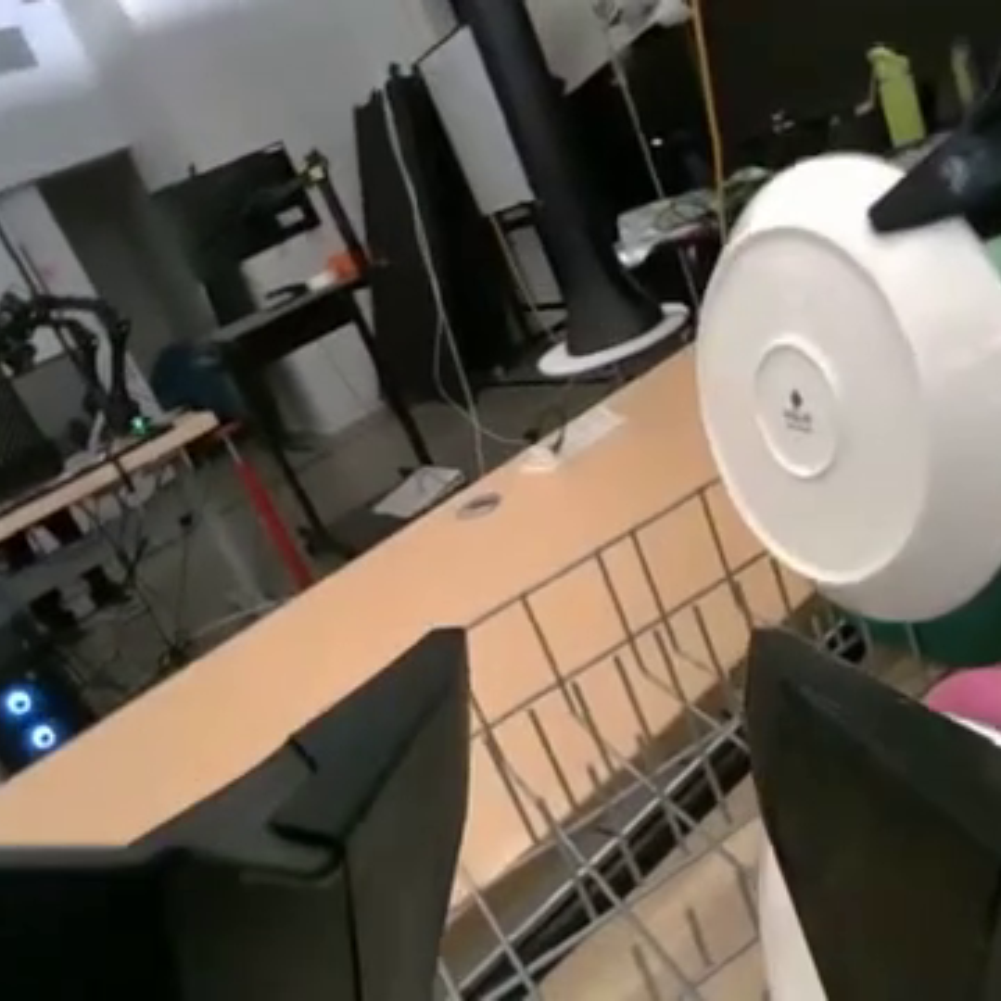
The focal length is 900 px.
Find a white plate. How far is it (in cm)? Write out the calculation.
Position in the image: (868, 393)
Edges: (867, 159), (867, 615)
Span in pixels = 615 − 159 = 456 px
Actual span ≈ 20.7 cm
Distance from the camera = focal length × actual span ÷ span in pixels = 900 × 20.7 ÷ 456 = 40.9 cm
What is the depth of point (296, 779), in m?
0.067
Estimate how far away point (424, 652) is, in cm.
9.7
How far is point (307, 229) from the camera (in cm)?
338.0
